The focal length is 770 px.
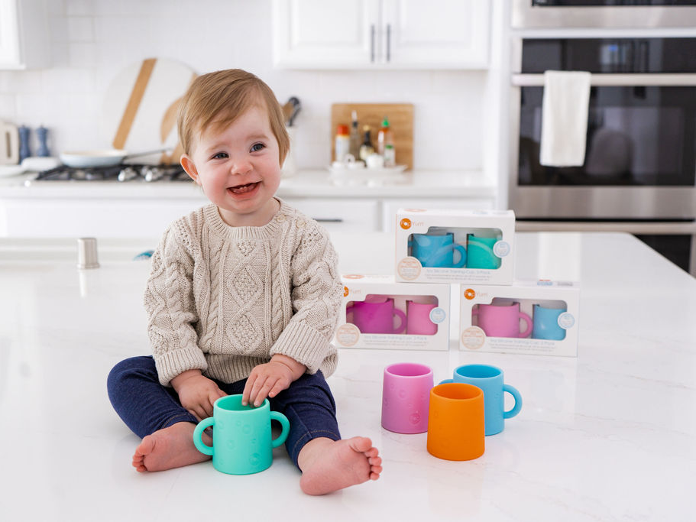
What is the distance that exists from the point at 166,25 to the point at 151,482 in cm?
302

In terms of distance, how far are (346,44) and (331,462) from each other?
2.52 m

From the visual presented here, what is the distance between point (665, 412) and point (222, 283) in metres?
0.65

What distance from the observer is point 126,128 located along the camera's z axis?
3.56 m

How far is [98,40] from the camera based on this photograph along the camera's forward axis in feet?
11.6

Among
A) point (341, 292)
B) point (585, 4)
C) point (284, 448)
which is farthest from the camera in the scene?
point (585, 4)

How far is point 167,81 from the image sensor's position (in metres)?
3.53

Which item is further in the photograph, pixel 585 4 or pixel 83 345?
pixel 585 4

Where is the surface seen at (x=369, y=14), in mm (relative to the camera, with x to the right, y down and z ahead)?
(85, -980, 3060)

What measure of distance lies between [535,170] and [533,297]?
5.62 ft

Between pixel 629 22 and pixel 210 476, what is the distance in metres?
2.51

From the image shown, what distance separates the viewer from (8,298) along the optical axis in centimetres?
161

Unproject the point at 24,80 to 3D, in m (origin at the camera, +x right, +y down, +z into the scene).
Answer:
(-1.49, -0.83, 3.56)

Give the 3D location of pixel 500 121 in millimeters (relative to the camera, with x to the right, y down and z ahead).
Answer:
(578, -529, 2904)

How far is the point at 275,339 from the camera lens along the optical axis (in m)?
1.11

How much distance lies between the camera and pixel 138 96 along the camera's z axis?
354 cm

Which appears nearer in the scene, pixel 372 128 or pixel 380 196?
pixel 380 196

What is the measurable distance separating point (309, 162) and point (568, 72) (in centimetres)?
129

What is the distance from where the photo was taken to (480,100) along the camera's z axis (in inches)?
139

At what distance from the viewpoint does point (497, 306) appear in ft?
4.43

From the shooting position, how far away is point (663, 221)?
9.88 feet

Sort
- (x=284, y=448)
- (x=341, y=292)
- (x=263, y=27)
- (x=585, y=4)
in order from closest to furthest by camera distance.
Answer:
(x=284, y=448) → (x=341, y=292) → (x=585, y=4) → (x=263, y=27)

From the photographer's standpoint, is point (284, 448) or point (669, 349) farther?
point (669, 349)
